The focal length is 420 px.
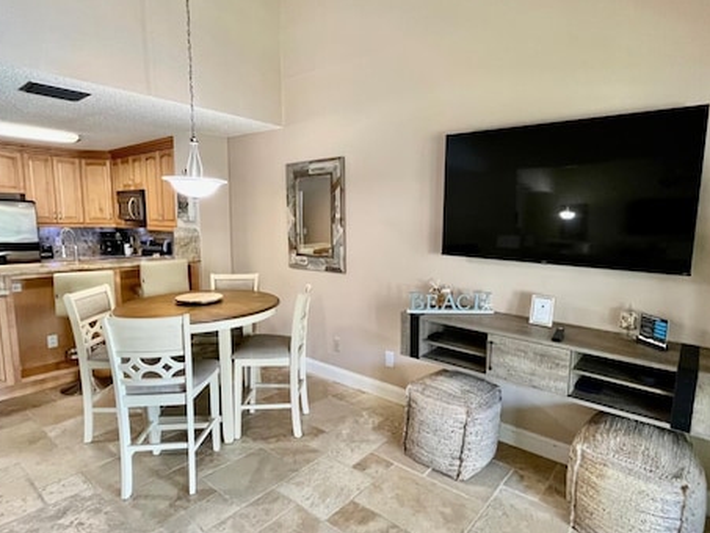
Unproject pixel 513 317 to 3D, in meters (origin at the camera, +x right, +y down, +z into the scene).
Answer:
(1.01, 0.32, 2.57)

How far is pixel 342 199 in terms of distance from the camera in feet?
12.1

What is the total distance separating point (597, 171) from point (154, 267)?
364 centimetres

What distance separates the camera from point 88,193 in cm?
611

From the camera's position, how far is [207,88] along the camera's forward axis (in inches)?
144

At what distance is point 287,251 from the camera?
14.2 ft

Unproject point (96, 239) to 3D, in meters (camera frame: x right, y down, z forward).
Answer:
(-3.55, -0.36, 6.43)

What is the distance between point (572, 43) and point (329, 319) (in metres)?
2.77

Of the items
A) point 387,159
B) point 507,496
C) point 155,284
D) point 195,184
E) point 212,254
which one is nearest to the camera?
point 507,496

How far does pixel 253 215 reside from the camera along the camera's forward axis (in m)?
4.67

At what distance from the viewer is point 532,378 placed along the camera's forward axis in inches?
84.6

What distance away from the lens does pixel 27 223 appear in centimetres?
555

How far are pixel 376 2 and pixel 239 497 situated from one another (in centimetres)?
345

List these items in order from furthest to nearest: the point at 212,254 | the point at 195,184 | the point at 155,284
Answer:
the point at 212,254, the point at 155,284, the point at 195,184

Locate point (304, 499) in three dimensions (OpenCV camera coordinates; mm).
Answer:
(-258, 1252, 2253)

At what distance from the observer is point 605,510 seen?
1.77 metres

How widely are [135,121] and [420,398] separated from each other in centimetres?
354

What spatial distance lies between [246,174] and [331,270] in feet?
5.12

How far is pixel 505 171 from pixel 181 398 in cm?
227

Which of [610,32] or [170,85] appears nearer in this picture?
[610,32]

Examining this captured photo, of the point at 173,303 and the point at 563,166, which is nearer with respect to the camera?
the point at 563,166

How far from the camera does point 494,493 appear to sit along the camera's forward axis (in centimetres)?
222

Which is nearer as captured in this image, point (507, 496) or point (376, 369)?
point (507, 496)
